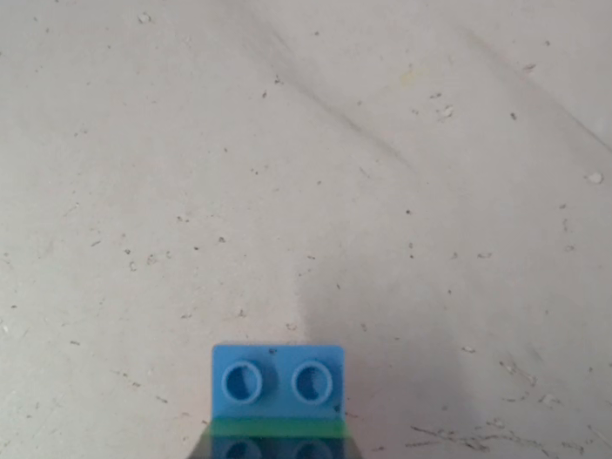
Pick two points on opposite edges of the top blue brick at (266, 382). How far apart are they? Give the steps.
Physical size ≈ 2.8 cm
Edges: (212, 382), (343, 382)
Size in pixels = 343 - 212 = 131 px
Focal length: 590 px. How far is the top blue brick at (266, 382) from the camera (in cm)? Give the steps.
Depth = focal length * physical size / size in pixels = 590 * 2.8 / 131 = 12.6 cm
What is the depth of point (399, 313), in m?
0.193
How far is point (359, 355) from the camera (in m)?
0.192
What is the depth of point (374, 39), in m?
0.202
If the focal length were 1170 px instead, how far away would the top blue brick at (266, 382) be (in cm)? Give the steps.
Depth = focal length * physical size / size in pixels = 1170 * 2.8 / 131 = 25.0 cm
